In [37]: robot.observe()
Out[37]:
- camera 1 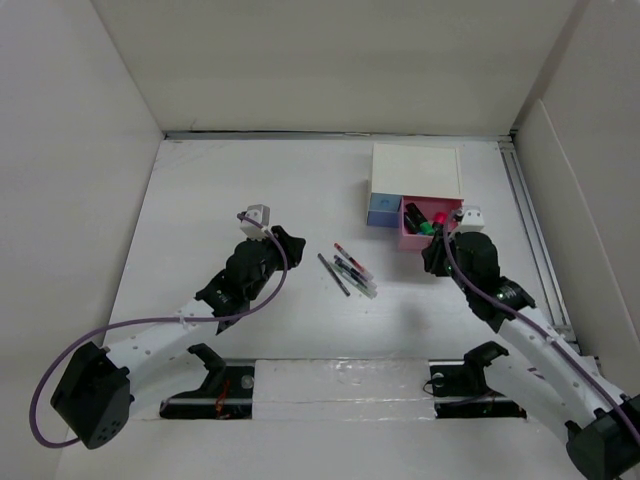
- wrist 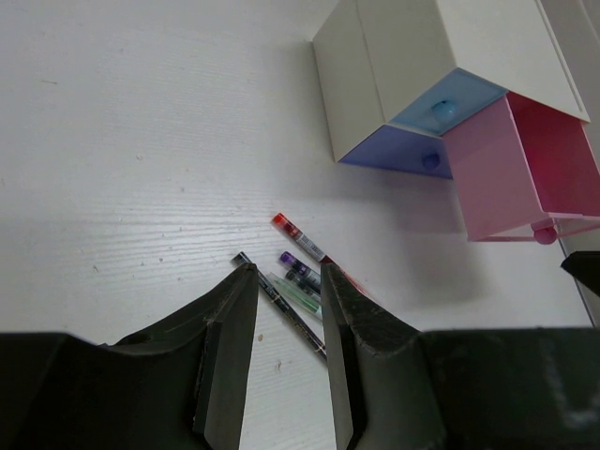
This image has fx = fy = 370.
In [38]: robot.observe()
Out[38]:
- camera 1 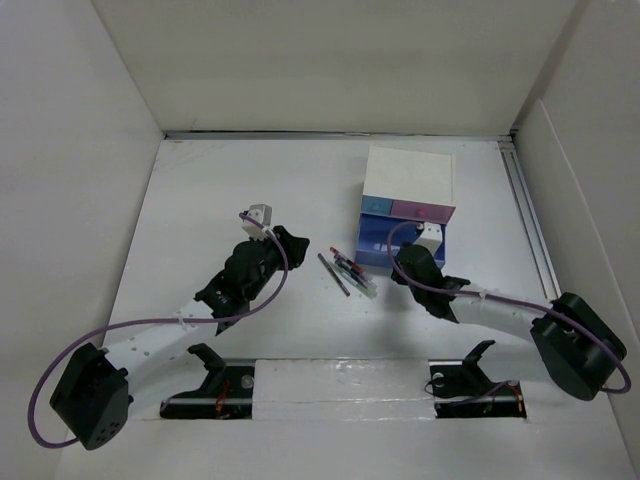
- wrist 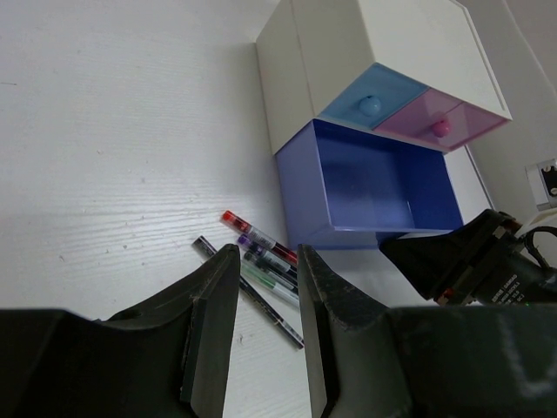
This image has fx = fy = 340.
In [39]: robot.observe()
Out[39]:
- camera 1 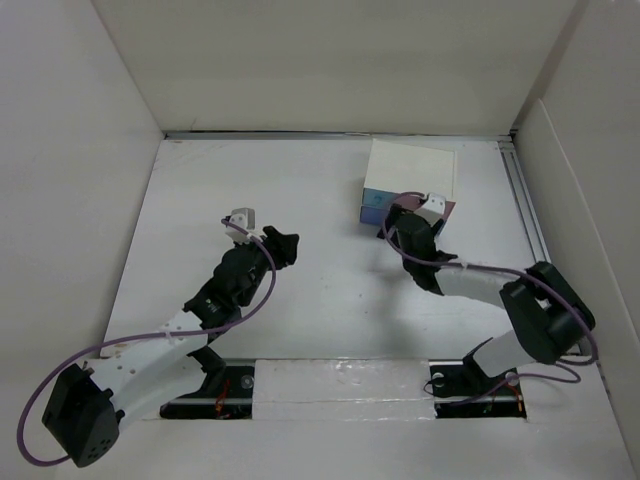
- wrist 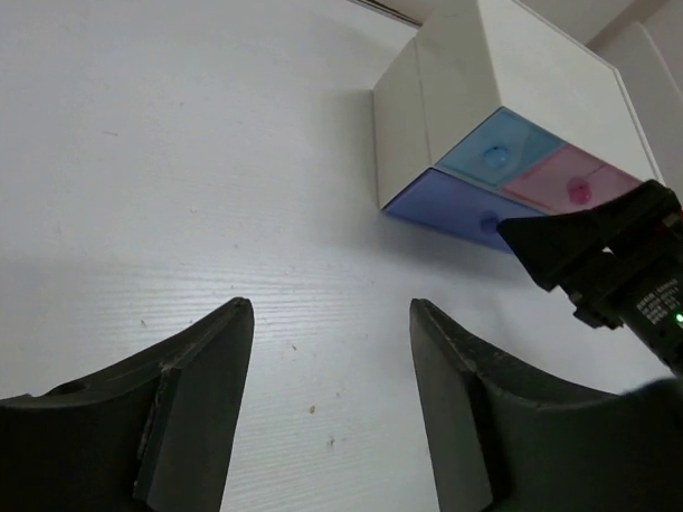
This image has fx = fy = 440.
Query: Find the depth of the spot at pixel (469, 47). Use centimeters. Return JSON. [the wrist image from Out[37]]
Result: {"value_cm": 29.0}
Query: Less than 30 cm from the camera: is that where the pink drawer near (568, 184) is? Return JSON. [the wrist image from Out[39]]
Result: {"value": false}
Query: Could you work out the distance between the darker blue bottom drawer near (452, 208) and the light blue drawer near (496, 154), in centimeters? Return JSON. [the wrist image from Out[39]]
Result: {"value_cm": 8.3}
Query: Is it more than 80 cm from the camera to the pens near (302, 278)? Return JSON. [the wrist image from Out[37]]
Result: {"value": false}
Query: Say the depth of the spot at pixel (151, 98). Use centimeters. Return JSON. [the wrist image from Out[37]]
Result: {"value_cm": 31.2}
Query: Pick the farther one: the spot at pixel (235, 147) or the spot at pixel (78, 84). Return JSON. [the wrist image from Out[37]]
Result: {"value": "spot at pixel (235, 147)"}
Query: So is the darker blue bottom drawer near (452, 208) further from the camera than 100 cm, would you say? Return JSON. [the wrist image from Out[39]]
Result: {"value": false}
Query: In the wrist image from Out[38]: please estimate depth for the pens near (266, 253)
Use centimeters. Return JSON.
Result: {"value_cm": 33.1}
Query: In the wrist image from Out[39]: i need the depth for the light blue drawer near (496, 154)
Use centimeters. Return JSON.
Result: {"value_cm": 34.8}
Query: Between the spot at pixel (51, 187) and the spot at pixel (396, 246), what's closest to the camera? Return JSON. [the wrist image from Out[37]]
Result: {"value": "spot at pixel (51, 187)"}
